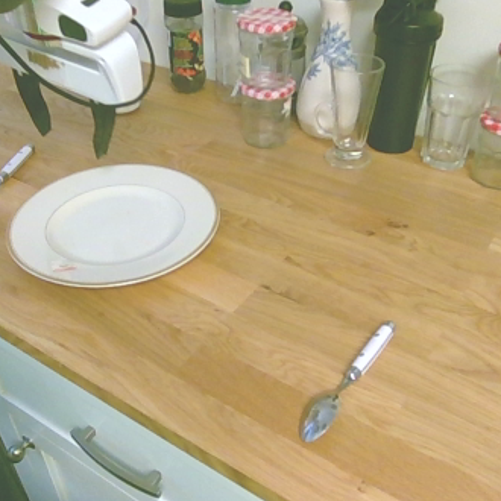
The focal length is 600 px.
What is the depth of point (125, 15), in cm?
60.3
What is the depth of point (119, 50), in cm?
60.8
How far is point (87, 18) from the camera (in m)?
0.58
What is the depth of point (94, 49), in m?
0.60
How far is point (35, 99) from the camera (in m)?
0.72
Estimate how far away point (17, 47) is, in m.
0.66
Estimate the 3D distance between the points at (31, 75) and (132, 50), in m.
0.15
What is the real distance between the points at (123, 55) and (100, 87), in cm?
4.8
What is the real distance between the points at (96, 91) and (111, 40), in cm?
6.5
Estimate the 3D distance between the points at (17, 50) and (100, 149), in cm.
13.9
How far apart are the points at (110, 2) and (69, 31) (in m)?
0.05
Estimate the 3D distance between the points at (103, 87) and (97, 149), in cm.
10.7
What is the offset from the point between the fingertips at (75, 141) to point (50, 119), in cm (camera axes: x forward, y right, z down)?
0.3, -3.2, -2.9
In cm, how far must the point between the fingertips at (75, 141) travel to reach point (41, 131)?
4.4
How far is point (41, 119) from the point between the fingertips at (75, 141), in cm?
4.7
